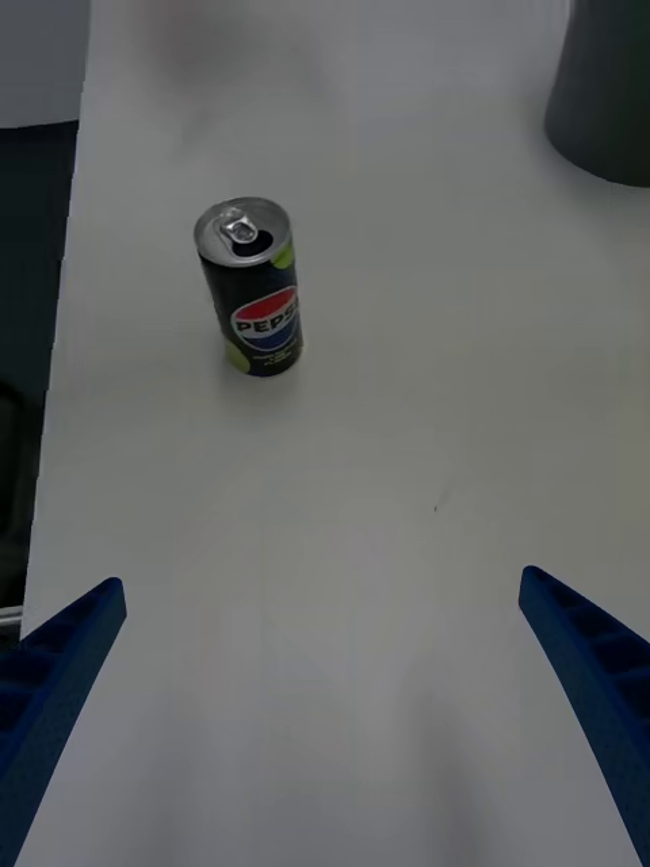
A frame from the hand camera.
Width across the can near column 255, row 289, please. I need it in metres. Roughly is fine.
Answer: That'd be about 0.05 metres.
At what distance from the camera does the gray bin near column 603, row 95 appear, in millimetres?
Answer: About 407 millimetres from the camera.
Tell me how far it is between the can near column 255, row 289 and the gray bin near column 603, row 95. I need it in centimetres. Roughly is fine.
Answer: My estimate is 34 centimetres.
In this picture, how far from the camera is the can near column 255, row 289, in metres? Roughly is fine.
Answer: Close to 0.28 metres.
